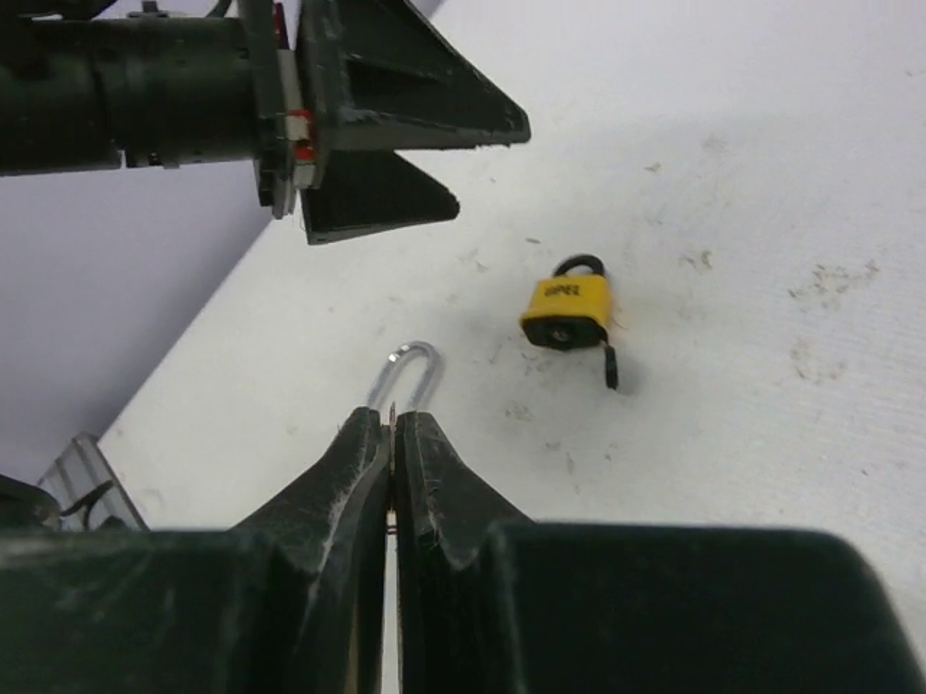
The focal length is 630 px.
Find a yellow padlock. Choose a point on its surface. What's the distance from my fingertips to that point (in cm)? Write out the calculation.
Where the fingertips would meet: at (392, 423), depth ≈ 14.9 cm
Yellow padlock: at (565, 318), depth ≈ 35.7 cm
Forward = object depth - fingertip depth = 35.7 - 14.9 = 20.8 cm
Right of the fingertips ≈ 9.4 cm
Down from the fingertips ≈ -3.4 cm
Straight-line distance = sqrt(forward^2 + right^2 + down^2) = sqrt(20.8^2 + 9.4^2 + (-3.4)^2) = 23.1 cm
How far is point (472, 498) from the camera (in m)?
0.090
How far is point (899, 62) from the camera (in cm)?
35.2
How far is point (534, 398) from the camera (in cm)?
37.2
